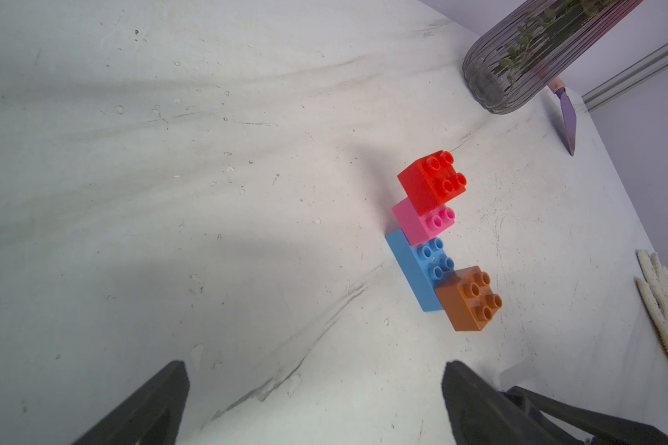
If a printed copy of the photo were rotated by 180 degrees once, where would the square orange-brown brick at 470,303 be, right or left?
left

In a left-to-right mirrored copy of this picture, which half holds the square orange-brown brick at 470,303: left or right?
left

If the photo is trimmed a little at a time from the bottom, which of the square orange-brown brick at 470,303 or the pink brick at 421,227 gets cut off first?
the square orange-brown brick

To crop the pink brick at 421,227 out of the photo while keeping the square orange-brown brick at 470,303, which edge should you trim from: bottom or top?
top

